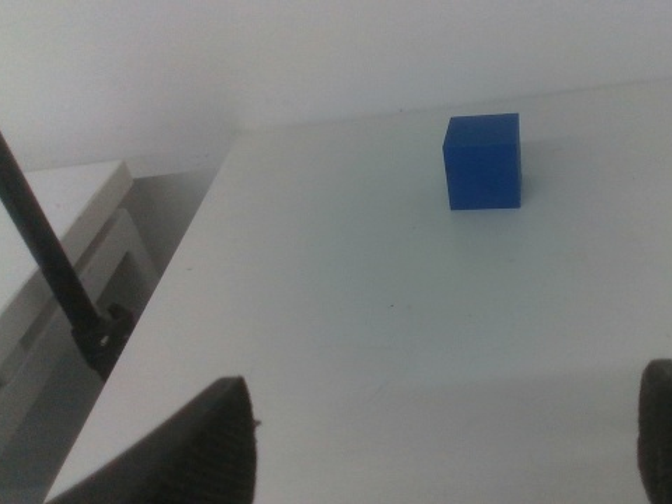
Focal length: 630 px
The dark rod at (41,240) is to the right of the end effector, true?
no
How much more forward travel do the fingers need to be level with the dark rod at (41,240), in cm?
28.7 cm
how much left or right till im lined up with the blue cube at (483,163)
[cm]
right by 3.1 cm
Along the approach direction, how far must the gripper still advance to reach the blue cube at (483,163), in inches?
11.9 in
